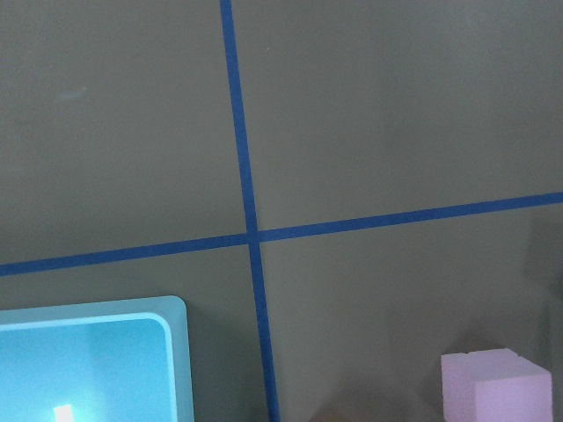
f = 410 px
Relative to the camera, pixel (x=385, y=408) sits at a depth of 37.6 centimetres.
From where the picture was taken, pixel (x=529, y=144) is about 38.1 centimetres away.
Going straight from pixel (x=372, y=282) to pixel (x=97, y=40) covers 32.8 centimetres.
The estimated depth of pixel (x=219, y=322) from the camera is 36.8 centimetres.
Along the camera's viewing axis, pixel (x=422, y=238) is 37.7 centimetres out.
